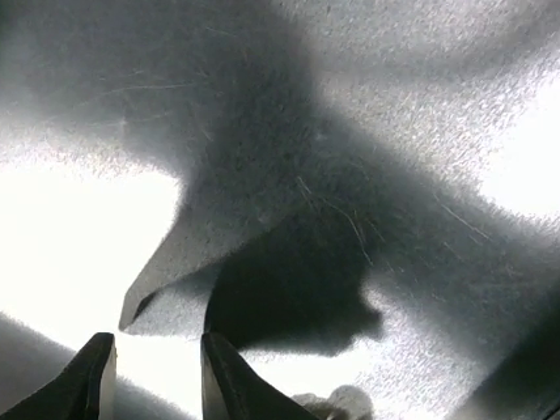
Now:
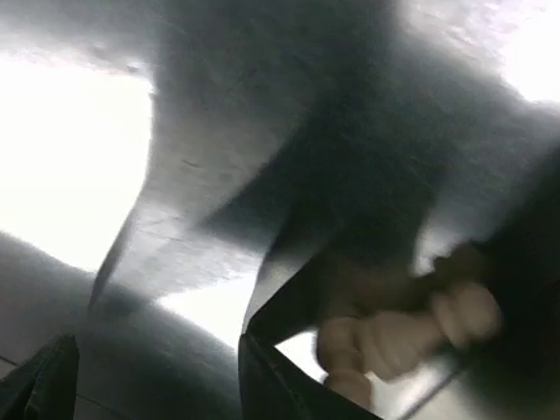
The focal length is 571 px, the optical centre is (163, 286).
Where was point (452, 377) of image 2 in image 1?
out of view
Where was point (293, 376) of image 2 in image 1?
on the gripper
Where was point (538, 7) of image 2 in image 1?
[533, 183]
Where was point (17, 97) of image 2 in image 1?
[86, 226]
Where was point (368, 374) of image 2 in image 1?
out of view
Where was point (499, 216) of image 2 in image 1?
[507, 348]
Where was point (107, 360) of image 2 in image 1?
out of view
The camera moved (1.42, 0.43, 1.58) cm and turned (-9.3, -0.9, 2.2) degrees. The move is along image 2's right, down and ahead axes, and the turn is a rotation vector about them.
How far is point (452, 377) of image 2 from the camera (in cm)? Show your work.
Match in image 1: out of view, so can't triangulate
Depth by eye ≈ 14.3 cm
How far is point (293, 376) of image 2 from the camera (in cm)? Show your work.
Match in image 1: it moves with the camera, so can't triangulate
Depth by eye ≈ 11.0 cm
